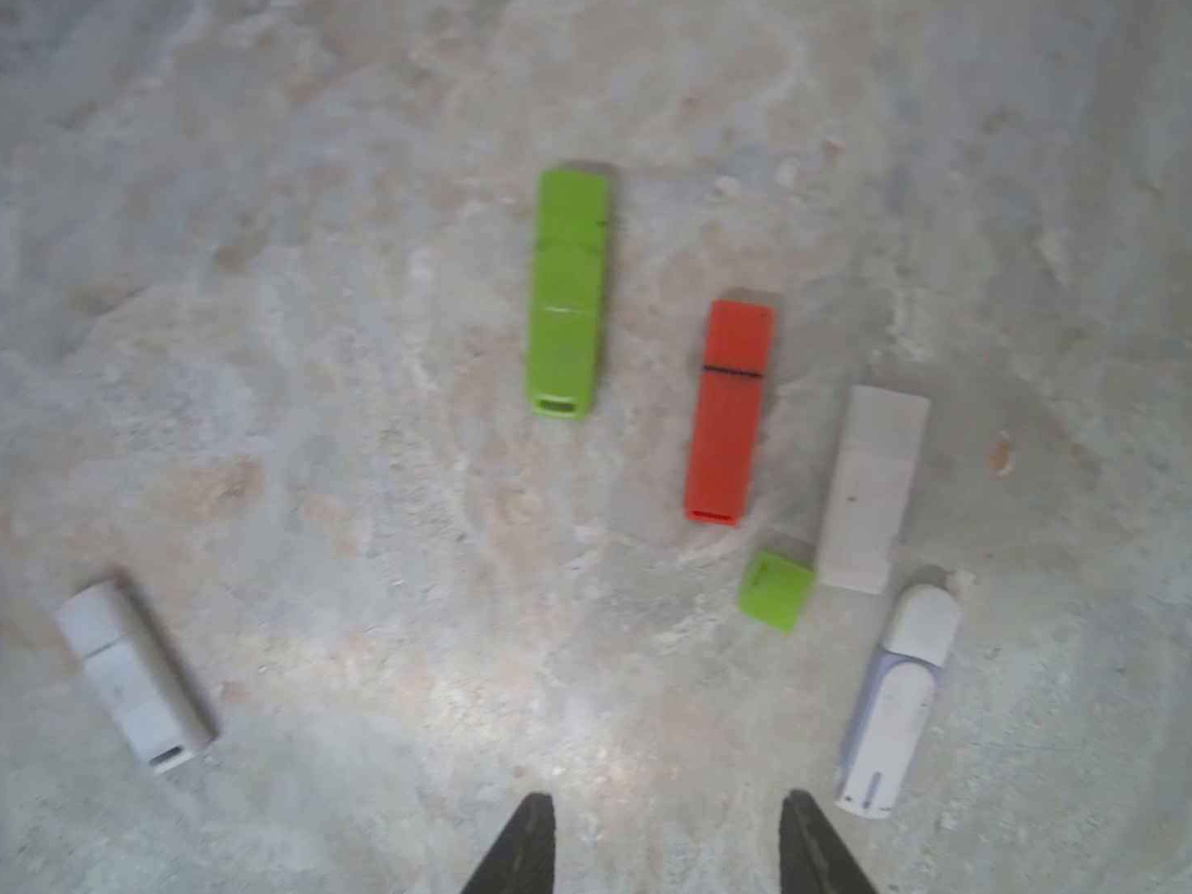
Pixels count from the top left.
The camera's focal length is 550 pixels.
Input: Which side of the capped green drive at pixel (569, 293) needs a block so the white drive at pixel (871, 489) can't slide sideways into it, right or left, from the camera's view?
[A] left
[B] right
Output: [B]
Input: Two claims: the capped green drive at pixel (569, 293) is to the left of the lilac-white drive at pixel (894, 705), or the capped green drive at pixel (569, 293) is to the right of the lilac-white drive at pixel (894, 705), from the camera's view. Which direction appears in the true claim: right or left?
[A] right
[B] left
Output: [B]
